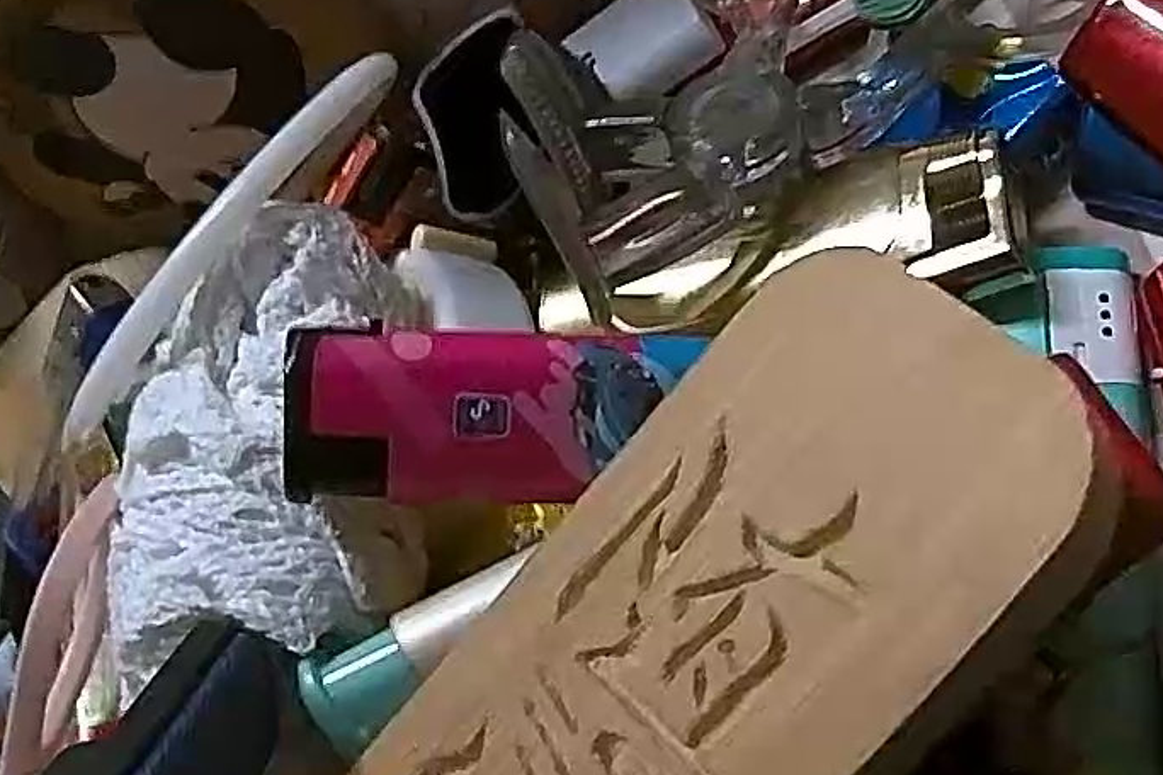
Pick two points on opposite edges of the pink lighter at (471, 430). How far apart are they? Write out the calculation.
Physical size ≈ 1.9 cm
Opposite edges: (470, 503), (473, 329)
Apparent size = √((473 - 470)² + (503 - 329)²) = 174 px
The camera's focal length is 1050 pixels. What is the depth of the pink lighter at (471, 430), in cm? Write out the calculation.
Depth = focal length · physical size / apparent size = 1050 · 1.9 / 174 = 11.5 cm
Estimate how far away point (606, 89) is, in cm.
16.4
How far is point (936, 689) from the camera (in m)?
0.07
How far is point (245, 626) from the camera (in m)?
0.10
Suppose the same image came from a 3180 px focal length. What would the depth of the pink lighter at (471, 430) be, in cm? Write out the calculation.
Depth = focal length · physical size / apparent size = 3180 · 1.9 / 174 = 34.7 cm
